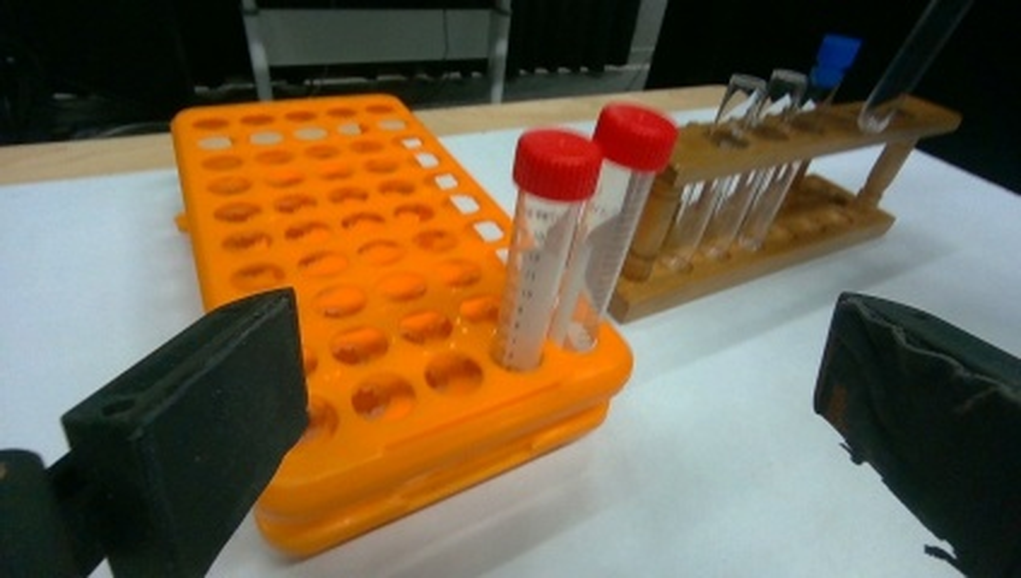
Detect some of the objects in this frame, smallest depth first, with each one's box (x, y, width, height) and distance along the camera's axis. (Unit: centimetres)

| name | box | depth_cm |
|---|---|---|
| glass test tube | [491, 128, 111, 243] | 12.1 |
| glass test tube | [549, 104, 128, 248] | 13.0 |
| orange tube rack | [173, 96, 460, 460] | 20.9 |
| glass test tube | [660, 75, 106, 197] | 23.0 |
| glass test tube | [737, 70, 70, 180] | 24.1 |
| wooden test tube rack | [609, 96, 352, 227] | 34.2 |

